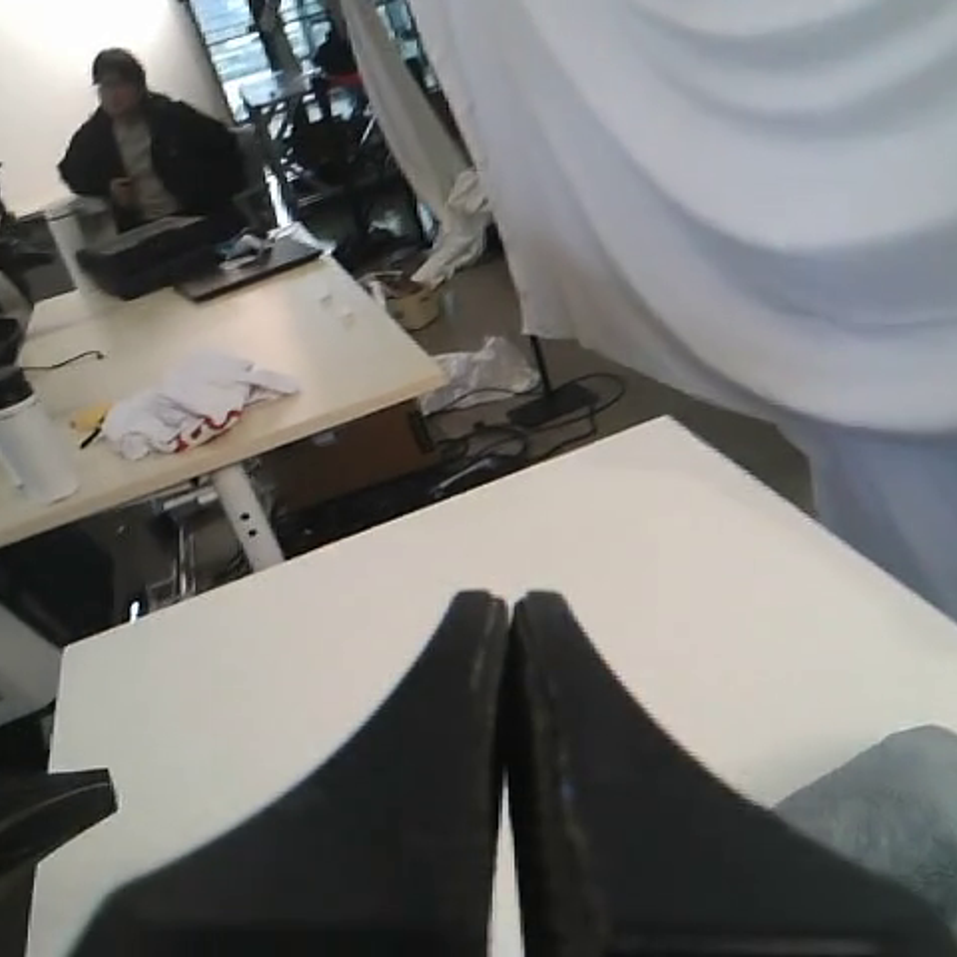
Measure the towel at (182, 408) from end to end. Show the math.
Real size ≈ 25.5 cm
Endpoints: (114, 447), (255, 367)
Size in pixels = sqrt((255 - 114)^2 + (447 - 367)^2) = 162 px
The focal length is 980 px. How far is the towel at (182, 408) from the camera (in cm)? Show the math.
Distance from the camera = focal length * real size / size in pixels = 980 * 25.5 / 162 = 154.3 cm
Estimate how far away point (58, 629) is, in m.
2.18
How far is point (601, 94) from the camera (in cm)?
143.1
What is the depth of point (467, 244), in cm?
322.2
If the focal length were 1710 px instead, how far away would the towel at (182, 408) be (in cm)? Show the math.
Distance from the camera = focal length * real size / size in pixels = 1710 * 25.5 / 162 = 269.2 cm
